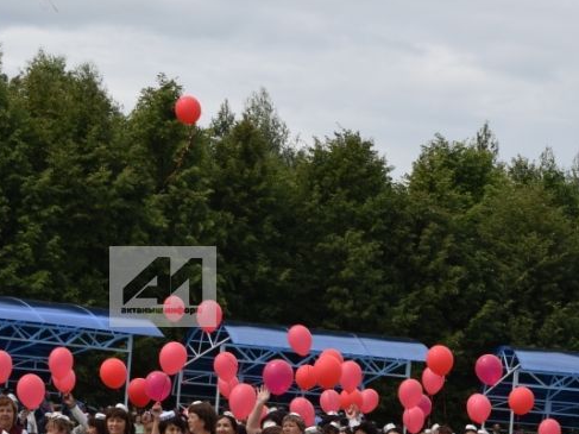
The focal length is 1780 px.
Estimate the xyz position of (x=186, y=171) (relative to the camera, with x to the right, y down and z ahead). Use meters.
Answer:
(-3.52, -1.54, 60.54)

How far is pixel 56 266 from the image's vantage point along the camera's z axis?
55602 mm

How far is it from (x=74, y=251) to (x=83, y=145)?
371cm

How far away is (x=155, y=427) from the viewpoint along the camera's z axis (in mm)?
16125

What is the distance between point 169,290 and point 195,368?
6716 mm

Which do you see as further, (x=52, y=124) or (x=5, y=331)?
(x=52, y=124)

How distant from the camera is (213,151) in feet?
216

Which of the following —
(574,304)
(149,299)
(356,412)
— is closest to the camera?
(356,412)

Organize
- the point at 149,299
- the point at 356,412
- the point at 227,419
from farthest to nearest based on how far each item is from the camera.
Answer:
the point at 149,299 > the point at 356,412 > the point at 227,419

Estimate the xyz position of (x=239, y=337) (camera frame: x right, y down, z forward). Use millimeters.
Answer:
(-1318, 3180, 47062)

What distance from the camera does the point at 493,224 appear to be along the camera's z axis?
68.5 meters

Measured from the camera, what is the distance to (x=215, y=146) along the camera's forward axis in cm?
6538

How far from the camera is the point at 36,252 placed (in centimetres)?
5570

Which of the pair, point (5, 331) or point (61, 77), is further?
point (61, 77)

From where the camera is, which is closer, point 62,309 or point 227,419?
point 227,419

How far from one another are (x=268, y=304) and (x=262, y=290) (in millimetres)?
551

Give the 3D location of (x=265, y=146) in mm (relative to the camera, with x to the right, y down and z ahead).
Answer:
(-892, -2618, 66635)

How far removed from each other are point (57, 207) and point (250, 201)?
9.36 m

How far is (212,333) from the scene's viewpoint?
4801 cm

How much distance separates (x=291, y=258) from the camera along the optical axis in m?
63.3

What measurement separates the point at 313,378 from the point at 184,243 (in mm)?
36280

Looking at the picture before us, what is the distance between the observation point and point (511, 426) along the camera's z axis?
47.2 metres

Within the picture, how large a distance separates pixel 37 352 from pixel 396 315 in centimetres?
1720
